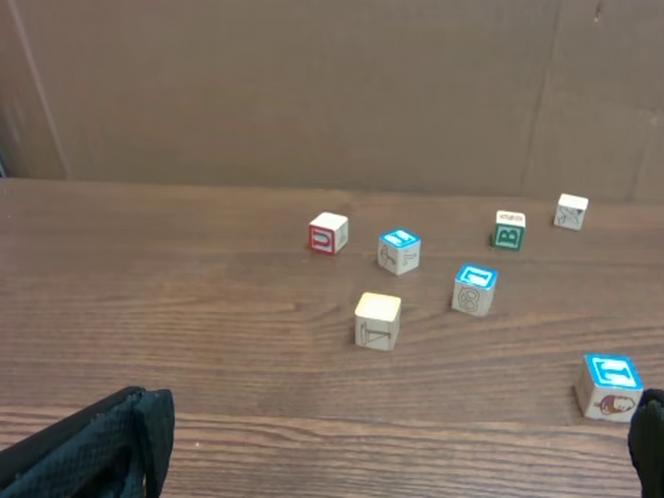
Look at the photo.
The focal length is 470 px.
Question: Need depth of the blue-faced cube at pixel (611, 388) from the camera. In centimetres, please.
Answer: Roughly 27.3cm.

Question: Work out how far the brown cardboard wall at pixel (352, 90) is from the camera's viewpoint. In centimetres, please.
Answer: Roughly 57.4cm.

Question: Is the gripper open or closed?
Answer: Open

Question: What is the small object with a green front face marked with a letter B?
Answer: An alphabet block

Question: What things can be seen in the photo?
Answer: Seven small toy blocks on a wooden surface, a brown wall behind them, and two dark gripper fingers.

